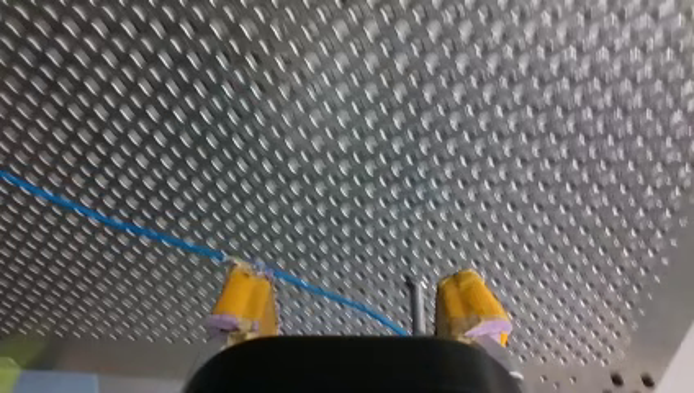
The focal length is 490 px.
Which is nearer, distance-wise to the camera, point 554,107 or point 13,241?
point 554,107

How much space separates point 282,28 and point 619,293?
1.168 ft

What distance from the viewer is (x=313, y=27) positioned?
0.32 meters

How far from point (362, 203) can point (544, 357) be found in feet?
0.84

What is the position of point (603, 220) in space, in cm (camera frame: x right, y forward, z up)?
(20.1, 39.1, -0.8)

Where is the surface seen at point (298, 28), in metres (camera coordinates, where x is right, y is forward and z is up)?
(-0.033, 0.321, 0.118)

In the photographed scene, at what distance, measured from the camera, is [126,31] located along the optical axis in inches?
13.01

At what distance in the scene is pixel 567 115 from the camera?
13.42 inches

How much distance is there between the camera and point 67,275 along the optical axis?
474 mm

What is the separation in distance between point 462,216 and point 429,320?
0.10 metres

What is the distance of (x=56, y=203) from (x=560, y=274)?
435 millimetres

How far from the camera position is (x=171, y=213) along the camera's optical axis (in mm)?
421

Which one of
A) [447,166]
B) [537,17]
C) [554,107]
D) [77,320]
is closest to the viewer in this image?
[537,17]

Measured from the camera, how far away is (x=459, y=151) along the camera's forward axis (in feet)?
1.19

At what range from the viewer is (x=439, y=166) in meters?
0.37

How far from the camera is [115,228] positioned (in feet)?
1.42

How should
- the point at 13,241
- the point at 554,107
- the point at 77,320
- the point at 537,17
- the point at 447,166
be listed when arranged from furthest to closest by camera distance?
the point at 77,320
the point at 13,241
the point at 447,166
the point at 554,107
the point at 537,17

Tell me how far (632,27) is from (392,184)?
0.613 ft

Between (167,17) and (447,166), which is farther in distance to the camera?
(447,166)

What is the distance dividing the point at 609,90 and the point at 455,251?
16.7 centimetres

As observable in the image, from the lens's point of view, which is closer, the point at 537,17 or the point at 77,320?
the point at 537,17

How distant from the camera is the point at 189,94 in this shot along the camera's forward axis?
35.4cm

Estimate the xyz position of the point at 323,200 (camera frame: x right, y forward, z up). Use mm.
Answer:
(-21, 399, 8)
